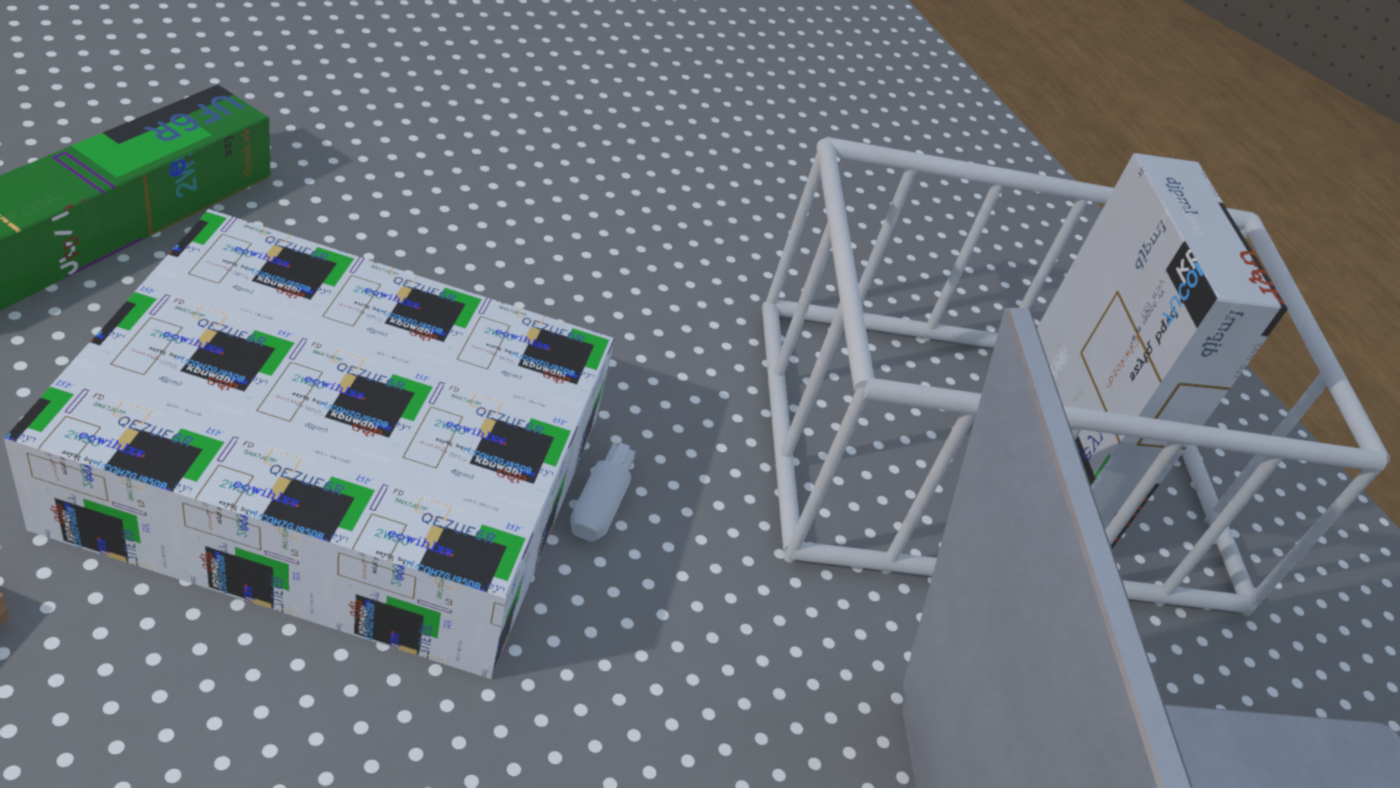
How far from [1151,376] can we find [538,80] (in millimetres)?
458

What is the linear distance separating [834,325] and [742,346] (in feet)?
0.435

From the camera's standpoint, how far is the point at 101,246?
2.056 feet

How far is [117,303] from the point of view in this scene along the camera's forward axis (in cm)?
61.5

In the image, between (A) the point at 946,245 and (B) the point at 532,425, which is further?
(A) the point at 946,245

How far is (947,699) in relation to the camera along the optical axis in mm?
471

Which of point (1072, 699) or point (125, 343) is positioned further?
point (125, 343)

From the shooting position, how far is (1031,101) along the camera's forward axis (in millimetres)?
2815

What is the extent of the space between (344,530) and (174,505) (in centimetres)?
6.6

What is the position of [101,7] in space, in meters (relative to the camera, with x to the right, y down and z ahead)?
(-0.371, -0.240, 0.783)

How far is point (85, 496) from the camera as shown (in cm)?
49.2

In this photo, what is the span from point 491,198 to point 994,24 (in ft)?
8.443

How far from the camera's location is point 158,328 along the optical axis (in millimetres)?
532

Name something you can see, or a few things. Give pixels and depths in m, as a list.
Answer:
- box (318, 439): 0.509 m

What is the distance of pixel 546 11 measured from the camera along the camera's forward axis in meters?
0.897

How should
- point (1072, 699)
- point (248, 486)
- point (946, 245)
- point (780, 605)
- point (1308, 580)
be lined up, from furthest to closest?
point (946, 245) > point (1308, 580) > point (780, 605) > point (248, 486) > point (1072, 699)

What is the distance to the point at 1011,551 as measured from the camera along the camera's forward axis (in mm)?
389

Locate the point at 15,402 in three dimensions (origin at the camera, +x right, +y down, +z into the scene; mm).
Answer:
(-304, 4, 561)
